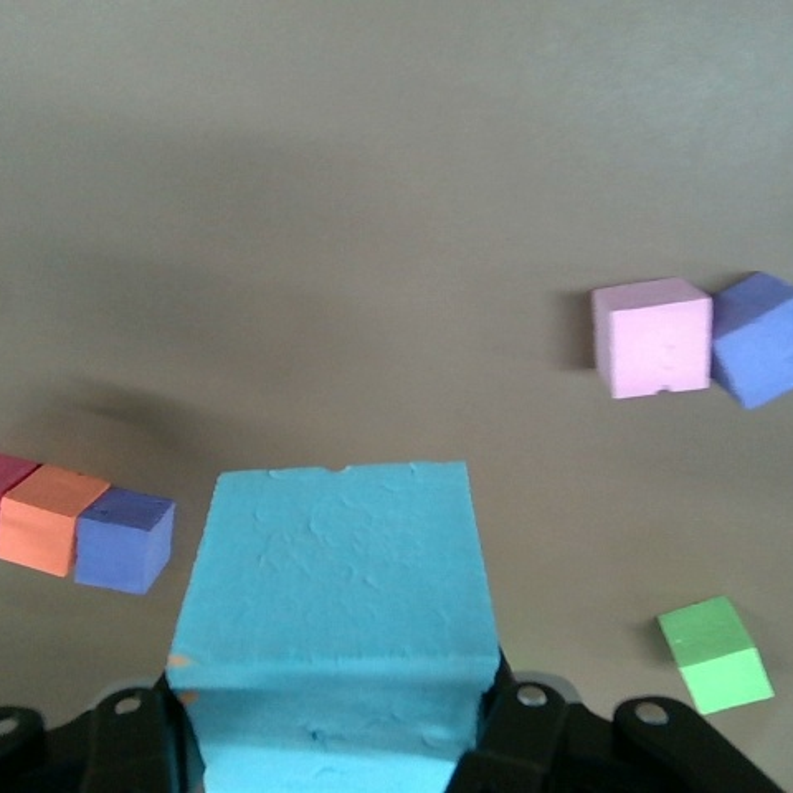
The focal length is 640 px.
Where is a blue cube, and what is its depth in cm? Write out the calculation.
Pixel: (772, 347)
Edge pixels: (735, 285), (788, 390)
Size in the image = √((788 − 735)² + (390 − 285)²) = 118 px
True size ≈ 7.9 cm
Distance = focal length × true size ÷ size in the image = 640 × 7.9 ÷ 118 = 42.8 cm
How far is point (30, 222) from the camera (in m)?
0.470
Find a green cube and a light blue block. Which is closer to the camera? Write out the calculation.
Green cube: at (717, 656), depth ≈ 51.4 cm
Light blue block: at (336, 648), depth ≈ 11.6 cm
Compare the depths: 11.6 < 51.4
Answer: light blue block
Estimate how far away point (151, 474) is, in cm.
55.6
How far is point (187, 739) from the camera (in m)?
0.121
